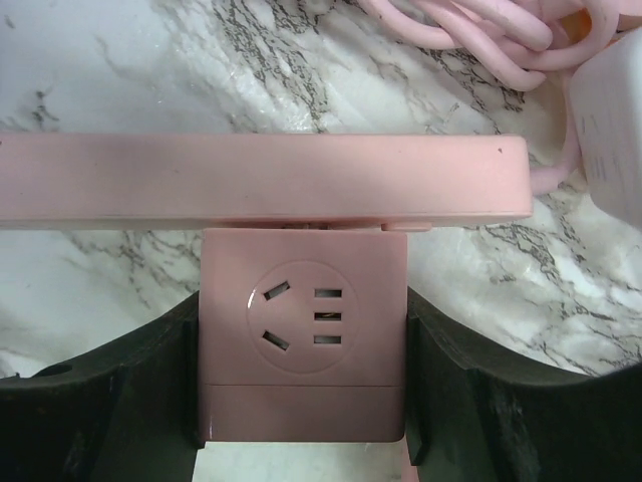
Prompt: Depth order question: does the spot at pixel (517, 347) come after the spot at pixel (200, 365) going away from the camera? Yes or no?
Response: yes

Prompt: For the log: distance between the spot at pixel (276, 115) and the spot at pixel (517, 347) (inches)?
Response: 6 inches

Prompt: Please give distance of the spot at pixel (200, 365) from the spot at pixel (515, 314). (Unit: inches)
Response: 6 inches

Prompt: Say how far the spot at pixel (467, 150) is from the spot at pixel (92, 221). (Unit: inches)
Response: 5 inches

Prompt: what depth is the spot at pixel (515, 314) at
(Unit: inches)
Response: 8 inches

